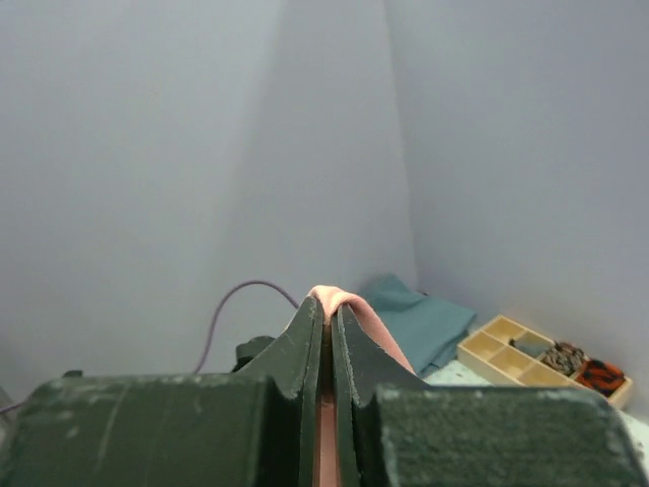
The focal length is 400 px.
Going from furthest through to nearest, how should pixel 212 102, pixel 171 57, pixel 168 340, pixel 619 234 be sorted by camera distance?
pixel 168 340 → pixel 212 102 → pixel 171 57 → pixel 619 234

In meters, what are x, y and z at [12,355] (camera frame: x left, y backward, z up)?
(0.625, -0.770, -0.207)

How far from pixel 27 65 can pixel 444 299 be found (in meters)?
1.112

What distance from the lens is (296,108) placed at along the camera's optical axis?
90.0 centimetres

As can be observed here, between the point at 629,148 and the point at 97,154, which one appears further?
the point at 97,154

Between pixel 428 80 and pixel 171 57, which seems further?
pixel 428 80

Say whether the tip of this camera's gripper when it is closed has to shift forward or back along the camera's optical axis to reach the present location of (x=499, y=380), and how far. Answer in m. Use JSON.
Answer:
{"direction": "back", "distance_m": 0.116}

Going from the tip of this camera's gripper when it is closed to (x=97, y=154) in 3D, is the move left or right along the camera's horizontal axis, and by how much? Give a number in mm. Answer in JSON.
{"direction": "left", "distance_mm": 435}

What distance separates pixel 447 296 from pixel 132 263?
85.7 cm

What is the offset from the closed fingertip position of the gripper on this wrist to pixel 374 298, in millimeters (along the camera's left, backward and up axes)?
(-123, -1004, -123)

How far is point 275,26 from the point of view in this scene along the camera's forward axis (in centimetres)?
82.4

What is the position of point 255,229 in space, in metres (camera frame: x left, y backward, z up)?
(0.183, -0.943, 0.047)

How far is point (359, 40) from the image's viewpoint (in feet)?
3.038

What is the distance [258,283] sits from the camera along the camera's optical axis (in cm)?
99.1

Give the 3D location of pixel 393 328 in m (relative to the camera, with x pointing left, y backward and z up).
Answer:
(-0.166, -1.080, -0.212)

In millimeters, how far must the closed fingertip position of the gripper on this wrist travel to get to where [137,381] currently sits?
117

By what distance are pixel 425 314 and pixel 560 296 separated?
1.126 ft

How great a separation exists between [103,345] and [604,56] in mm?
1068

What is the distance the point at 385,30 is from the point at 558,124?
0.475 m

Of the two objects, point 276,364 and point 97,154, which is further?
point 97,154

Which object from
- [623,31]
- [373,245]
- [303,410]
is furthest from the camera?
[373,245]

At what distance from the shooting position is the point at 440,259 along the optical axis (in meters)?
1.155

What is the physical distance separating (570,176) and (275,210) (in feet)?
2.030

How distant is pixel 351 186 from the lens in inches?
41.04

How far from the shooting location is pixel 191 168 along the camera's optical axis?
2.707 feet

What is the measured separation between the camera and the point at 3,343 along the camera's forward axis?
75.4cm

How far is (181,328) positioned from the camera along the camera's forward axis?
3.036 feet
